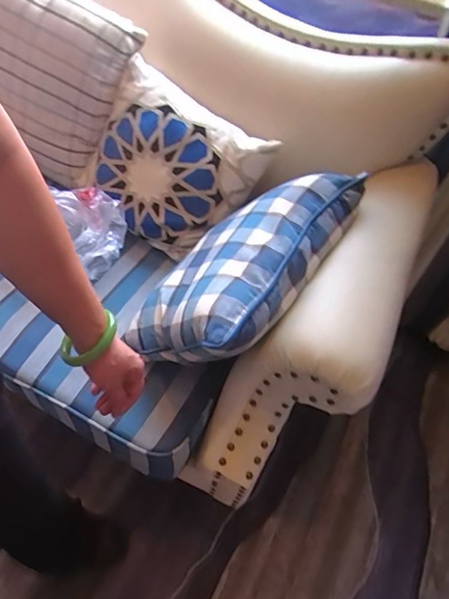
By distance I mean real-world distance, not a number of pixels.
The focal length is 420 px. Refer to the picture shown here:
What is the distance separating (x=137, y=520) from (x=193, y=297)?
649 mm

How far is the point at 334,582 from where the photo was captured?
3.250 feet

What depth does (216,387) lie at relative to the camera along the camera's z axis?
822 millimetres

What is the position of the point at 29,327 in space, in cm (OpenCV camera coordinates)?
(-39.0, 5.6, 83.1)

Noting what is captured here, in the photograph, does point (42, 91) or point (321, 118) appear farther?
point (42, 91)

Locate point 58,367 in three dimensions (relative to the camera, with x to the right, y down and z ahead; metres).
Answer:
(-0.314, 0.128, 0.787)

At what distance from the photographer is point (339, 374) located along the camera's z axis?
0.63m

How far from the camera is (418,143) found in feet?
2.90

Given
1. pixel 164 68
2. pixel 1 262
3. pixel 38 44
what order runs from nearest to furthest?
pixel 1 262 → pixel 38 44 → pixel 164 68

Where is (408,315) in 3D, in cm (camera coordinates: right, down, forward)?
(57.5, 4.9, 132.3)

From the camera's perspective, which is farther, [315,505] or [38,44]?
[315,505]

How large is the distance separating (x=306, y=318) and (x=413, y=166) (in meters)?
0.52

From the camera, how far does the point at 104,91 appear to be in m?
0.93

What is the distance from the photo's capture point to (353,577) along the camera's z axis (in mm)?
998

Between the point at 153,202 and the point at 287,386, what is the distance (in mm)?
491

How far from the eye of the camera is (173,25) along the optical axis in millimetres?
967

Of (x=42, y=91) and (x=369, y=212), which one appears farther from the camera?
(x=42, y=91)

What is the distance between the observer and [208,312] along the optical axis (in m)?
0.61

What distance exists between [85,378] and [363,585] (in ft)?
2.68

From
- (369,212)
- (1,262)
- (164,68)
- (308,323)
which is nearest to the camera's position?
(1,262)

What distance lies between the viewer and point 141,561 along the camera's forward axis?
968 mm

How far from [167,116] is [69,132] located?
0.28 metres

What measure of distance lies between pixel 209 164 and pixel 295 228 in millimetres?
264
